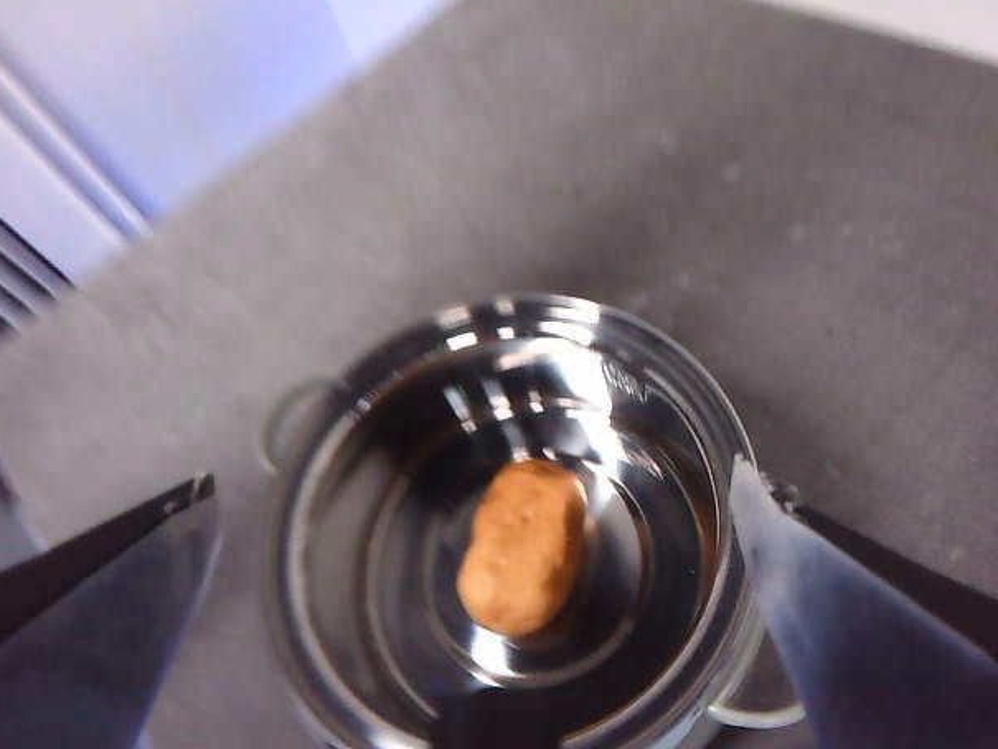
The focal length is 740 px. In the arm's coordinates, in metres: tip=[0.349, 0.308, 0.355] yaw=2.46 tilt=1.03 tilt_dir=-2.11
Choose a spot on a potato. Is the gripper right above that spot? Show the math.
Potato: at (523, 558)
Spot straight below the gripper: (589, 727)
Error right in the picture ~ -0.027 m
Error up in the picture ~ 0.076 m
Picture right, in the arm's axes = (cos(yaw), sin(yaw)) = (cos(2.46), sin(2.46)) = (-0.777, 0.630)
Picture up, in the arm's axes = (-sin(yaw), cos(yaw)) = (-0.630, -0.777)
Move = error right * picture right + error up * picture up = -0.027 * (-0.777, 0.630) + 0.076 * (-0.630, -0.777) = (-0.027, -0.076) m
New position = tip + move = (0.349, 0.308) + (-0.027, -0.076) = (0.322, 0.232) m
Distance to move = sqrt((-0.027)**2 + (-0.076)**2) = 0.081 m
Lined up (within 0.02 m)? 0.081 >= 0.02, so no
